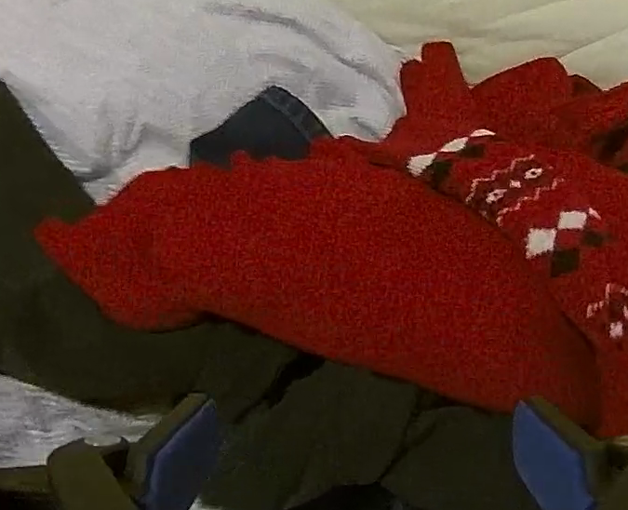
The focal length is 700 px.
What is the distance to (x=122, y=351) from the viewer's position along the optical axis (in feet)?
1.365

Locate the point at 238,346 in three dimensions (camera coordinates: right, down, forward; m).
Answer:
(-0.042, 0.051, 0.387)

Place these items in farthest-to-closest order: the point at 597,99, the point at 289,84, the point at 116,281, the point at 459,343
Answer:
the point at 289,84, the point at 597,99, the point at 116,281, the point at 459,343

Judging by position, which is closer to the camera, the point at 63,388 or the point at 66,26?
the point at 63,388

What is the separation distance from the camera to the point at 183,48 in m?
0.528

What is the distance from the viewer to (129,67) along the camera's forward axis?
52.2 cm

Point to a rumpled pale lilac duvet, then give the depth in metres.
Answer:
(84, 20), 0.561 metres

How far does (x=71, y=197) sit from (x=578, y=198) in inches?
13.93

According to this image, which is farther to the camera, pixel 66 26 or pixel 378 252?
pixel 66 26

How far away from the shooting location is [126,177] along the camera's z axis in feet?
1.724

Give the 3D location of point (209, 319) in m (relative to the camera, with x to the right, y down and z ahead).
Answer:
(-0.060, 0.037, 0.399)

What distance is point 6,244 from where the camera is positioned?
47.1 centimetres

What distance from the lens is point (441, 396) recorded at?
0.347 m

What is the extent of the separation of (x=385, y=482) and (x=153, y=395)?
6.12 inches

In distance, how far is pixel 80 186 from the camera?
1.666 feet

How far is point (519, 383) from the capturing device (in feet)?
1.093

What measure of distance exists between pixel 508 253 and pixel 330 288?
9.5 cm

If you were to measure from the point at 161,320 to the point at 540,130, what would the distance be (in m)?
0.282
